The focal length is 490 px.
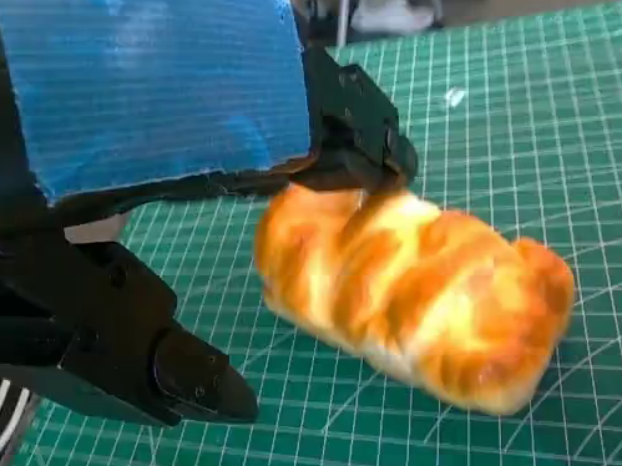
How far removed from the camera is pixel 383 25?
3.920 ft

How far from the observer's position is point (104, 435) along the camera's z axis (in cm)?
20.5

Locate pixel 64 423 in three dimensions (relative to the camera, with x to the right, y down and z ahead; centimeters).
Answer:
(-11.0, 8.5, 21.5)

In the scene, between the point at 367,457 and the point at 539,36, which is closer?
the point at 367,457

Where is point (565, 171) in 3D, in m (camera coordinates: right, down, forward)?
(0.111, -0.027, 0.211)

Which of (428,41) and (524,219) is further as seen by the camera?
(428,41)

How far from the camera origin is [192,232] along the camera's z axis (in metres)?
0.261

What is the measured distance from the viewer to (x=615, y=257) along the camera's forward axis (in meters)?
0.181

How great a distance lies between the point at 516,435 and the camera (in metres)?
0.157

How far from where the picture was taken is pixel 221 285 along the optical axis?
235 millimetres

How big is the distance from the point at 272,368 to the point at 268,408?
0.64 inches

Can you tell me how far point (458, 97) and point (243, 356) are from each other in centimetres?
17.2

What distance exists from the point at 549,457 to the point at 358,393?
6.6 centimetres

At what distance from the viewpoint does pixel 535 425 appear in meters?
0.157

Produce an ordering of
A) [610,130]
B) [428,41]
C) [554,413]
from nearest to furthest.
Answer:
[554,413], [610,130], [428,41]

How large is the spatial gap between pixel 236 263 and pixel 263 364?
57mm

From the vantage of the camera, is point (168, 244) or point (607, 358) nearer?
point (607, 358)

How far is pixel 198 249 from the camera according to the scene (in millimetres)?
252

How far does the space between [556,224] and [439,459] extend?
0.340 ft

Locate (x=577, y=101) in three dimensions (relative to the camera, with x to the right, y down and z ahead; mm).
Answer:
(128, -63, 232)

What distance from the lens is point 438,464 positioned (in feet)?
0.524

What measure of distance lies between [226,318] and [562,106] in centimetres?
18.9

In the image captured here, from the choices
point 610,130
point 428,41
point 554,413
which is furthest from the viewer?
point 428,41
